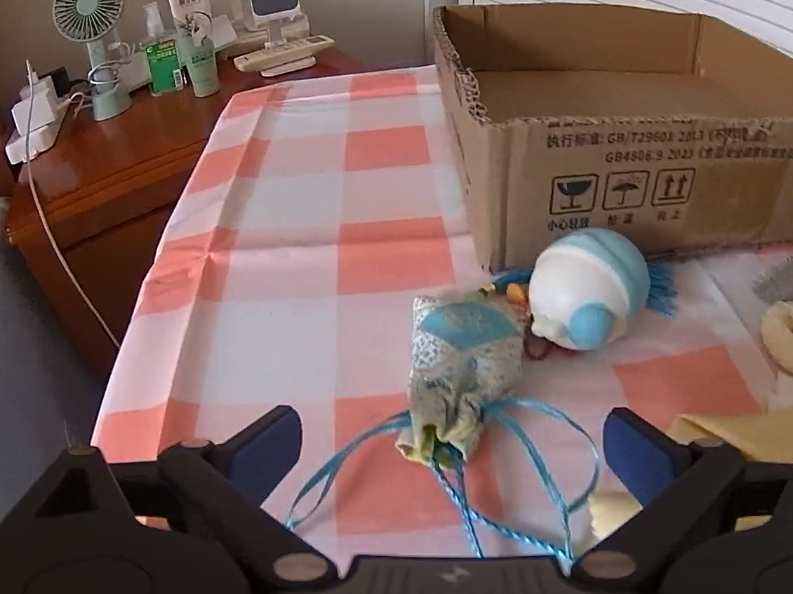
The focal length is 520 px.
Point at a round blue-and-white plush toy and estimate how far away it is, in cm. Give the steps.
Pixel: (591, 282)
Edges: (569, 235), (618, 336)
Span in pixels = sqrt((618 - 569)^2 + (336 - 235)^2) = 112 px
Physical span ≈ 4.3 cm
Depth = focal length * physical span / span in pixels = 520 * 4.3 / 112 = 20.0 cm
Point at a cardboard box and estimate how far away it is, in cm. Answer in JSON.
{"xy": [669, 130], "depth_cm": 19.6}
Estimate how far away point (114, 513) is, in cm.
6.4
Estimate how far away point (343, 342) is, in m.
0.215
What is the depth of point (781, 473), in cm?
8.2
